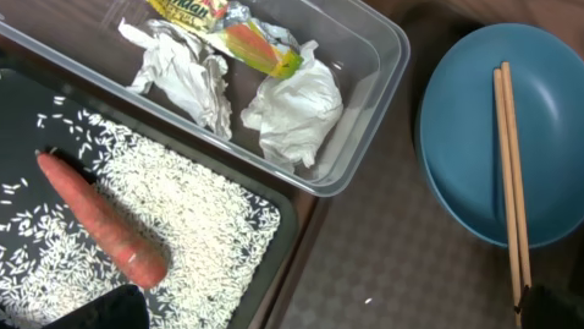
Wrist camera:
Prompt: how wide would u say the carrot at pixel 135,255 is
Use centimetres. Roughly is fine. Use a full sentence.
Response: The real-world width of the carrot at pixel 135,255 is close to 2 centimetres.

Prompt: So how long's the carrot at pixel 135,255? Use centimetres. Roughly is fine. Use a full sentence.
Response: The estimated length of the carrot at pixel 135,255 is 13 centimetres.

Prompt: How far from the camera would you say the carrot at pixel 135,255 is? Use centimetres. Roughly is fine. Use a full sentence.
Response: The distance from the camera to the carrot at pixel 135,255 is 29 centimetres.

